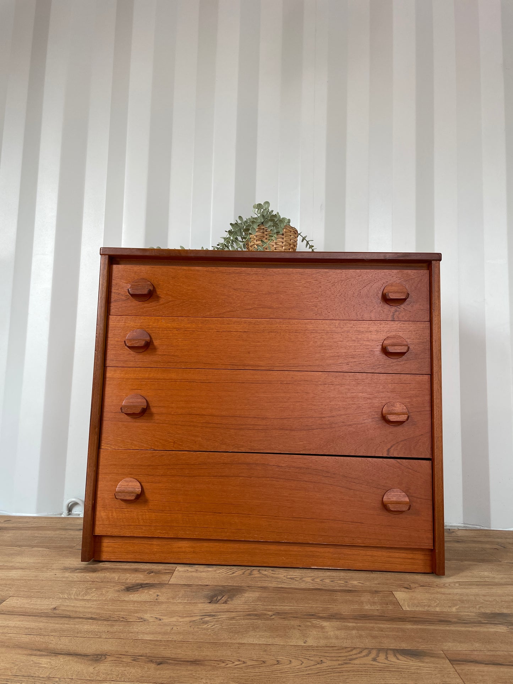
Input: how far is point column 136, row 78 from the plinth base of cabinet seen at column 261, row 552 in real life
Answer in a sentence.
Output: In the real scene, the plinth base of cabinet seen at column 261, row 552 and point column 136, row 78 are separated by 1.6 m, point to point.
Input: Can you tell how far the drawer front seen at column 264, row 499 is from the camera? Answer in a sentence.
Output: The drawer front seen at column 264, row 499 has a depth from the camera of 1.2 m.
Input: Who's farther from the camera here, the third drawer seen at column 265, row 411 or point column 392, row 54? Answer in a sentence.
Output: Of the pair the third drawer seen at column 265, row 411 and point column 392, row 54, the one farther out is point column 392, row 54.
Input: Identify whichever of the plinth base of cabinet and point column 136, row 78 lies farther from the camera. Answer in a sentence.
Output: Given the plinth base of cabinet and point column 136, row 78, the farther one from the lens is point column 136, row 78.
